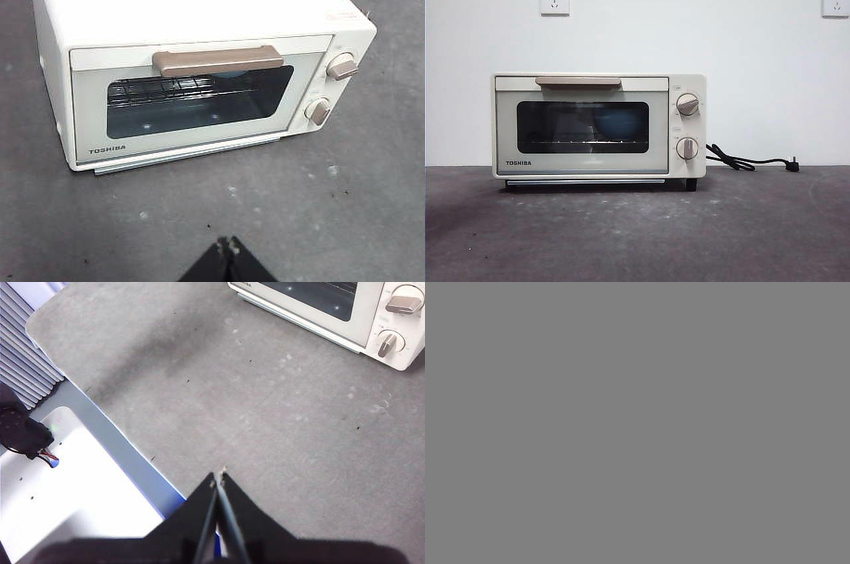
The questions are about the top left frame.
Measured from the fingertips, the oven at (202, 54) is 32.6cm away.
